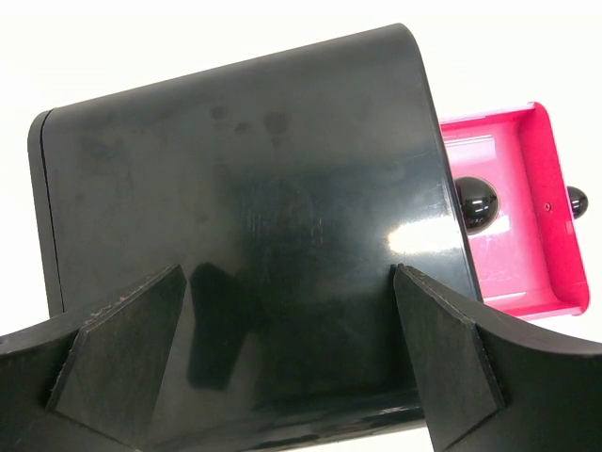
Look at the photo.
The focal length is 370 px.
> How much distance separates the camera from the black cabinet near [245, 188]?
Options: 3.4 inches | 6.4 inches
6.4 inches
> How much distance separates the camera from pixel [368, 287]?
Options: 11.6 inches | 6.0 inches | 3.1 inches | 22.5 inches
6.0 inches
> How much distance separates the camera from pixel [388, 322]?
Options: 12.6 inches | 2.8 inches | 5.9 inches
5.9 inches
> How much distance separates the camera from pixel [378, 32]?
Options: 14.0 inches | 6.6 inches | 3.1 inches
6.6 inches
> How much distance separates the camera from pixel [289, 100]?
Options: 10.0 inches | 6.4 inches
6.4 inches
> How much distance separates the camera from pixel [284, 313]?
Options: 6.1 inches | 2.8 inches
6.1 inches
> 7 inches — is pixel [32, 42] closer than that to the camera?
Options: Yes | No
No
